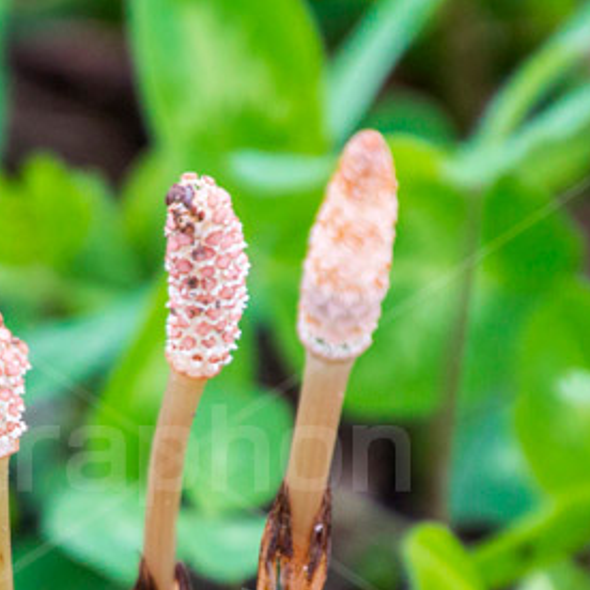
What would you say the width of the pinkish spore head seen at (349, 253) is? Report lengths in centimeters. My estimate is 0.8 centimeters.
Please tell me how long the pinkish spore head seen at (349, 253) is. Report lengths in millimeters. 23 millimeters or so.
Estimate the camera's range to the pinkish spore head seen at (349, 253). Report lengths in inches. 7.7 inches, roughly.
